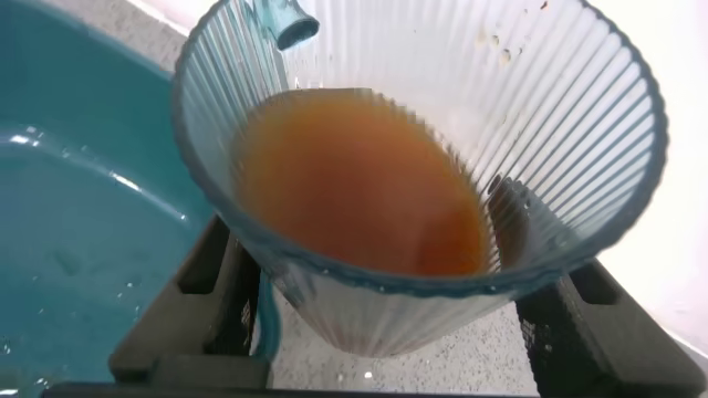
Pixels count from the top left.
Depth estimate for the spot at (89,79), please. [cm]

The spot at (89,79) sits 19 cm from the camera.

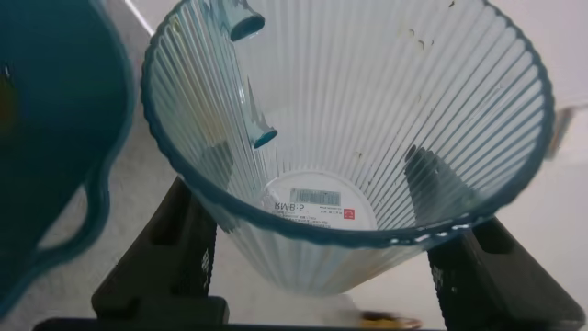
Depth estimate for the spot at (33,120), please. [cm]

The spot at (33,120) sits 17 cm from the camera.

